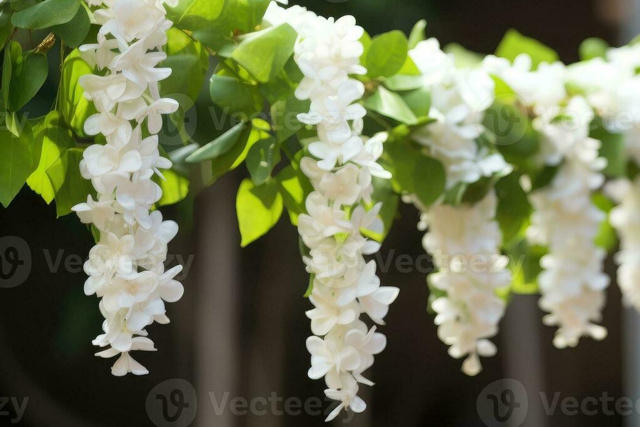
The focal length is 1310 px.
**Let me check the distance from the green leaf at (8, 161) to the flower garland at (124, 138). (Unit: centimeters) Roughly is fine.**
Approximately 9 cm.

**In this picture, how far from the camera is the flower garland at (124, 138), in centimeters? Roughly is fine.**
Approximately 82 cm.

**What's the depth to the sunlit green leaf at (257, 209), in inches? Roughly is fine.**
Approximately 38 in.

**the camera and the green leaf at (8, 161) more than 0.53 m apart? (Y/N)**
Y.

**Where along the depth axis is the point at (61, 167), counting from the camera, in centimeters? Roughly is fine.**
Approximately 89 cm.

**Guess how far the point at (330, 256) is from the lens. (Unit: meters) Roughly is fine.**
Approximately 0.88 m.

